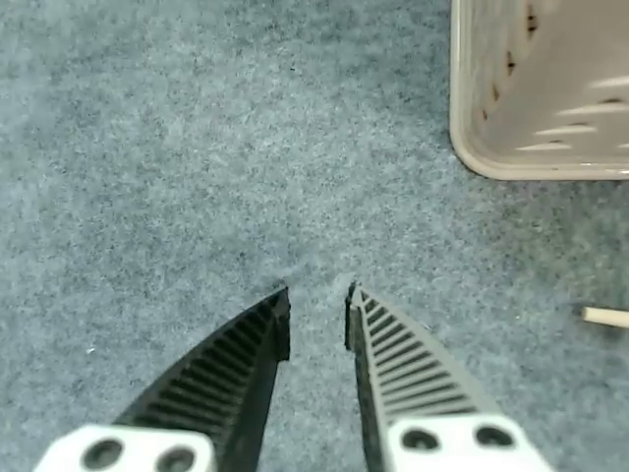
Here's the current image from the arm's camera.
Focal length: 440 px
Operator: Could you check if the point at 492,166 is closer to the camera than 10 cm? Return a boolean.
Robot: false
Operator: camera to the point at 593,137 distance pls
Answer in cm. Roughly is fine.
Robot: around 11 cm
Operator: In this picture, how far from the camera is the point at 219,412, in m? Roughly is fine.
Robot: around 0.08 m
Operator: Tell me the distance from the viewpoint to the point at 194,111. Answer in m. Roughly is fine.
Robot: around 0.17 m
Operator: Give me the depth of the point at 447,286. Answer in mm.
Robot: around 150 mm
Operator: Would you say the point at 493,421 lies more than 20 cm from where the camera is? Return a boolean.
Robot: false
